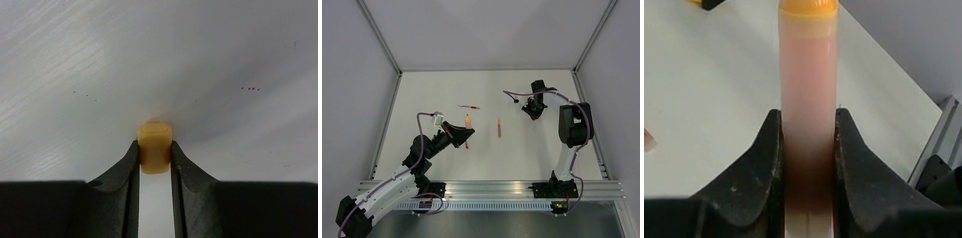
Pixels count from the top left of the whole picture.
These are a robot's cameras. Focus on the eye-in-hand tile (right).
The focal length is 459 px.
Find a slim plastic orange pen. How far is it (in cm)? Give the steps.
Location: (808, 49)
Edges: (780, 79), (835, 79)
Apparent size = 835 - 780 = 55 px
Physical size ≈ 1.4 cm
Distance from the camera = focal length * physical size / apparent size = 459 * 1.4 / 55 = 11.7 cm
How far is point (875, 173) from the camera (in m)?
0.093
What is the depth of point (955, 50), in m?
0.808
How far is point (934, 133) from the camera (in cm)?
71.2
